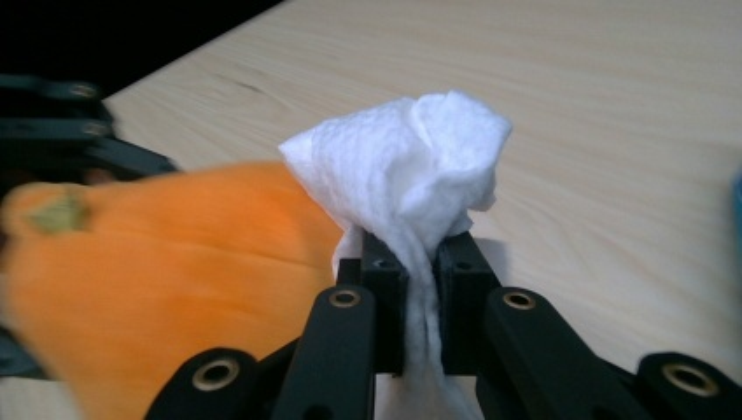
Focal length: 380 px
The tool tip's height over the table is 7.7 centimetres.
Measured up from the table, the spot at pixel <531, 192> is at 0.0 centimetres.
